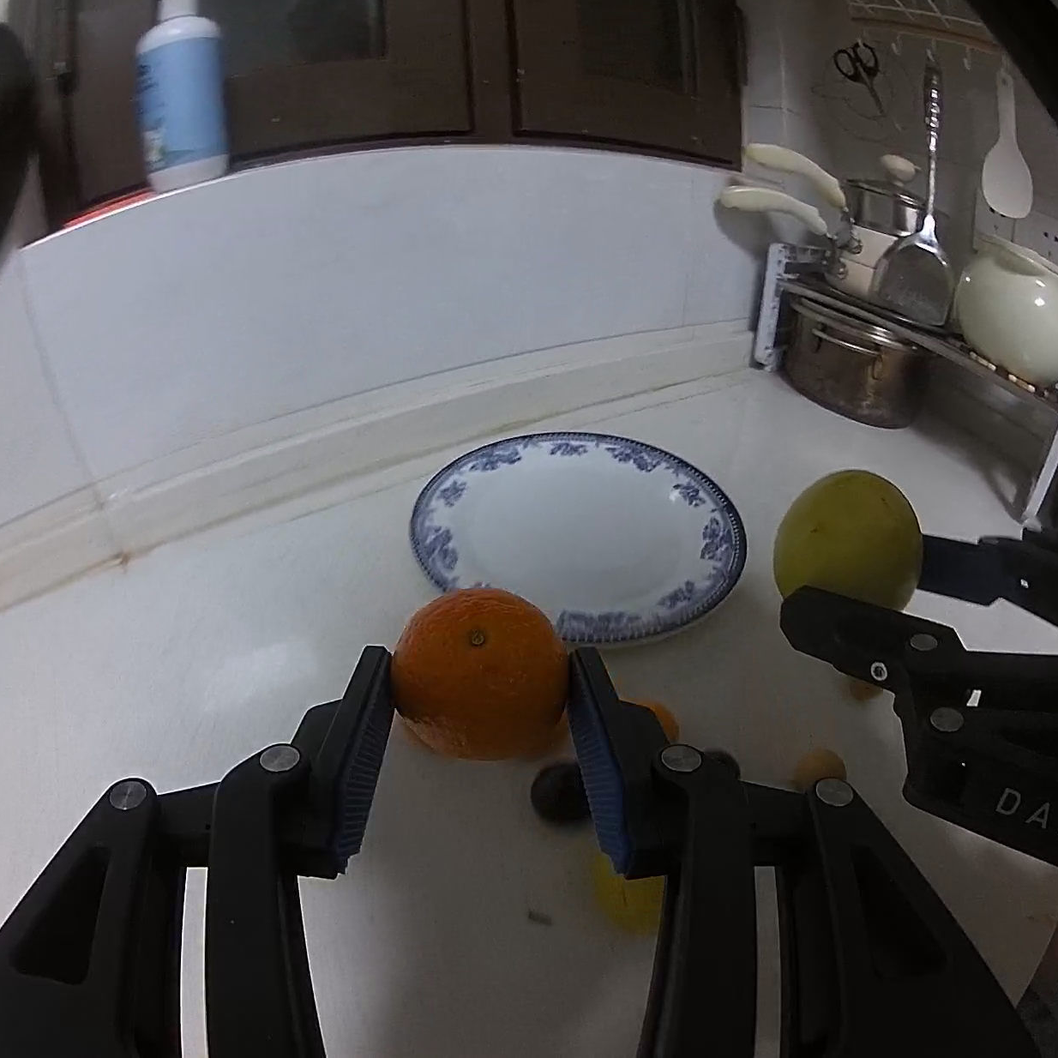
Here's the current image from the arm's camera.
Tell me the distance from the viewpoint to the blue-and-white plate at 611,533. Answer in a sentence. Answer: As far as I can tell, the blue-and-white plate at 611,533 is 33.6 centimetres from the camera.
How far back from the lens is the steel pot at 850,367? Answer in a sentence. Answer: The distance from the camera to the steel pot at 850,367 is 44.2 centimetres.
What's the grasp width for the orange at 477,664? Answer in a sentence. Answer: The orange at 477,664 has a width of 3.6 centimetres.
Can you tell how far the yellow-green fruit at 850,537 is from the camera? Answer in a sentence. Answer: The depth of the yellow-green fruit at 850,537 is 11.2 centimetres.
